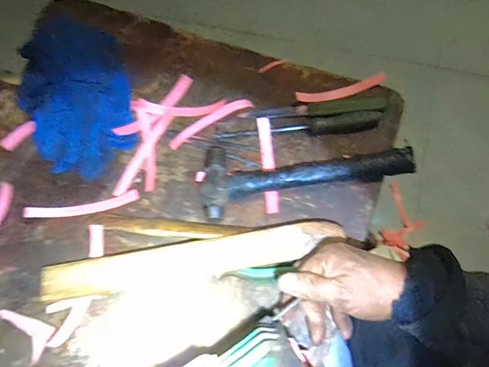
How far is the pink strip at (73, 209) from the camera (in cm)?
48.5
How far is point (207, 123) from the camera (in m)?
0.540
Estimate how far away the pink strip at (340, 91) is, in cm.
56.4
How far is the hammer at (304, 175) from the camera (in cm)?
50.3
